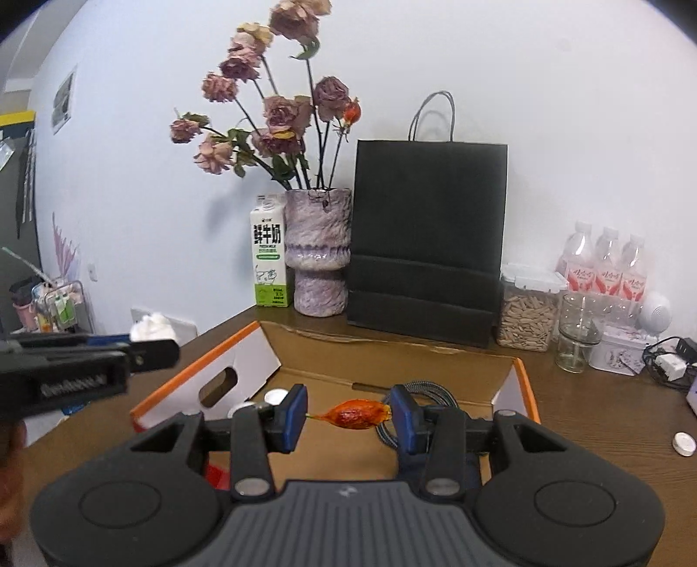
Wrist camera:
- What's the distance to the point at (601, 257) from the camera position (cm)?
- 45 cm
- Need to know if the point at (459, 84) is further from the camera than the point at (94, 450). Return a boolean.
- True
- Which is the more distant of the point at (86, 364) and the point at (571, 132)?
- The point at (571, 132)
